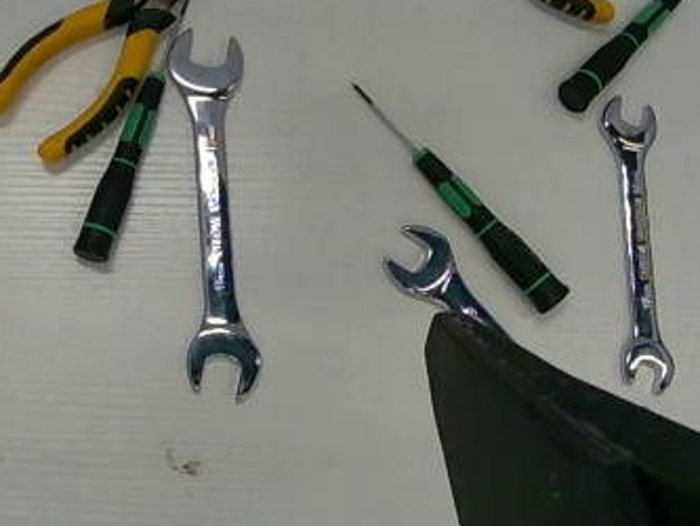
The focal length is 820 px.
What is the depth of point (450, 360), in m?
0.14
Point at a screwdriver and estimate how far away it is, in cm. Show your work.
Location: (522, 264)
Endpoints: (351, 85), (557, 304)
Apparent span = √((557 - 351)² + (304 - 85)²) = 301 px
Actual span ≈ 14.5 cm
Distance = focal length × actual span / apparent span = 820 × 14.5 / 301 = 39.5 cm
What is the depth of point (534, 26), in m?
0.43
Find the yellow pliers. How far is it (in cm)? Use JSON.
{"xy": [143, 5], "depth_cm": 40.7}
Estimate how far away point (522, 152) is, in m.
0.41
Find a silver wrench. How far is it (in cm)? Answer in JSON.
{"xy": [209, 85], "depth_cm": 40.8}
